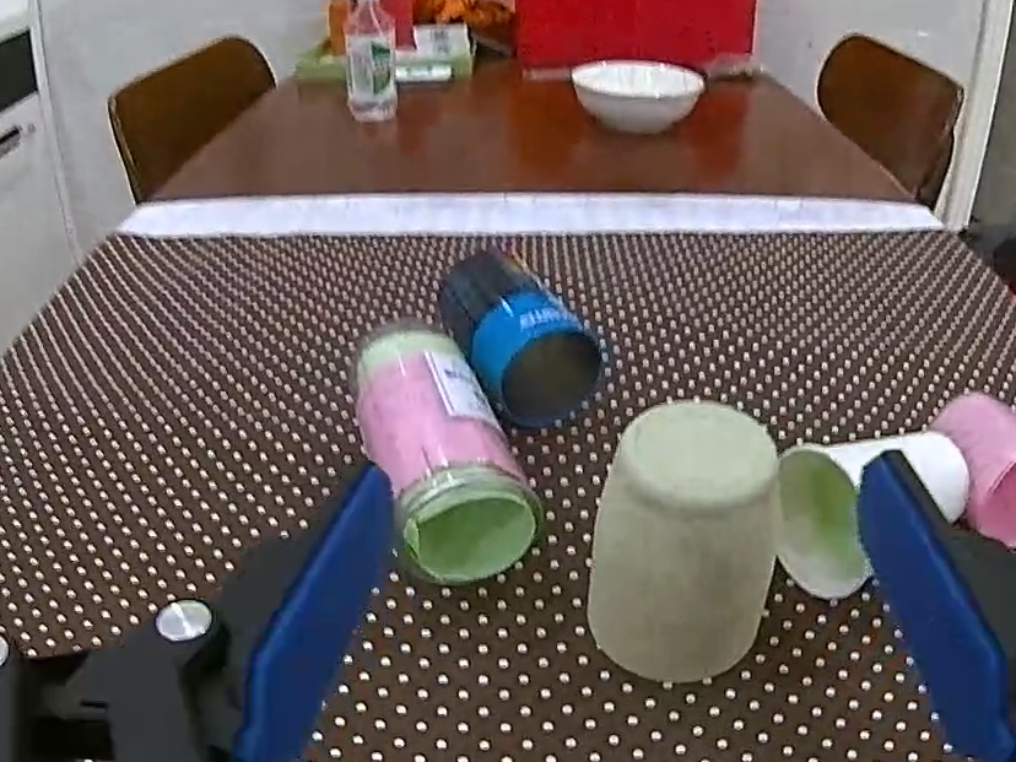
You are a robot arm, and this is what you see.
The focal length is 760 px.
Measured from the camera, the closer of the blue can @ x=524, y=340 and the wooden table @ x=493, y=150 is the blue can.
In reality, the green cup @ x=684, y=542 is 6.9 cm wide.
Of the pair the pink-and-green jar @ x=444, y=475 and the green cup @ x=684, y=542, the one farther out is the pink-and-green jar.
